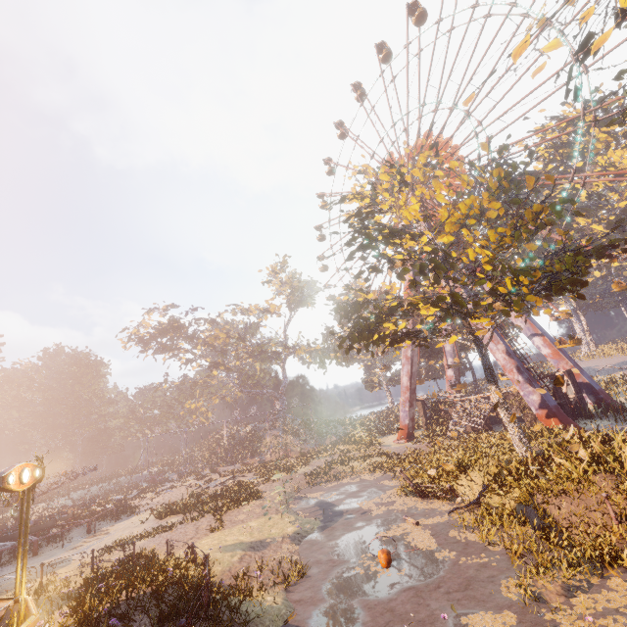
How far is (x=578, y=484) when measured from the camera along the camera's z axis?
11000mm

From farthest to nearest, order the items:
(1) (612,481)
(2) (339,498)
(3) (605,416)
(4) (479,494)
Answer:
(3) (605,416) > (2) (339,498) > (4) (479,494) > (1) (612,481)

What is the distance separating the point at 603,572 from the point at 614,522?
1.70m

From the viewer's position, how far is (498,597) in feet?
26.7

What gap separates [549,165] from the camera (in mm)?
50625

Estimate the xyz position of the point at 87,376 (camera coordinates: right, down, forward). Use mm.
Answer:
(-52583, 14714, 73000)

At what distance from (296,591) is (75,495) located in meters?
46.1

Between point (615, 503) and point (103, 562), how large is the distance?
21329mm

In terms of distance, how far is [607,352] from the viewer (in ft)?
184

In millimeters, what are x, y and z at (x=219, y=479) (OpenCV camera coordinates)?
(-9886, 17546, 33125)

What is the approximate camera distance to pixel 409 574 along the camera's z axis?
992 centimetres

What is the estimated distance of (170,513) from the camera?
845 inches

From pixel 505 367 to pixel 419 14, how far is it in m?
40.1

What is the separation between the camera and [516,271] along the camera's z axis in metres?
12.3

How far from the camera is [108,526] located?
2270 centimetres

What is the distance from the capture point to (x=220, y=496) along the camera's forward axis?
22984mm

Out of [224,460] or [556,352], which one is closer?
[556,352]

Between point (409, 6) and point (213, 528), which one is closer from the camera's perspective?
point (213, 528)

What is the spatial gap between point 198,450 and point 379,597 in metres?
57.4

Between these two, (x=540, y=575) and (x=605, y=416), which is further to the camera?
(x=605, y=416)

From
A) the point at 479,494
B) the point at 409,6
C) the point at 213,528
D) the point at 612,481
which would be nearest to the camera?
the point at 612,481

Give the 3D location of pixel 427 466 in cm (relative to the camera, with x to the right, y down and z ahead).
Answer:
(720, 967, 1978)

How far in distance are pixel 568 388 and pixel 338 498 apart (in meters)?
21.8
